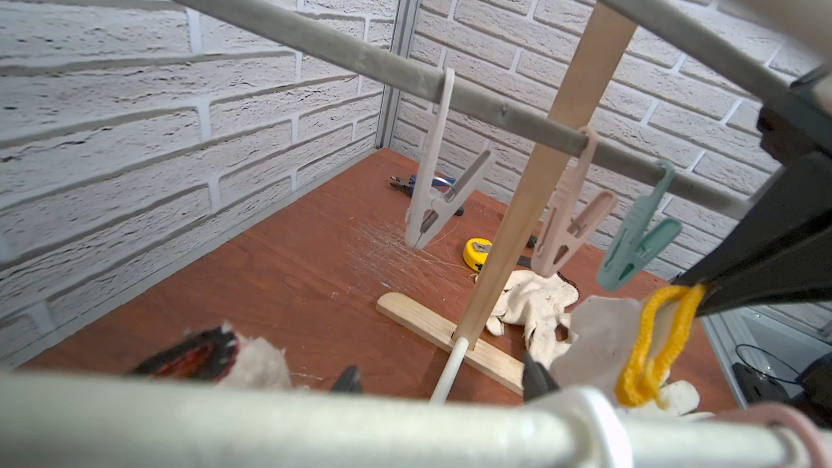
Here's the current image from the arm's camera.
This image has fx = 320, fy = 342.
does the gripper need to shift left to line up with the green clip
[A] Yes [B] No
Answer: [B] No
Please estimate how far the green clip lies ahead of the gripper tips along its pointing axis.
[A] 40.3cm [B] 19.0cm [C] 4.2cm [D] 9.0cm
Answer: [D] 9.0cm
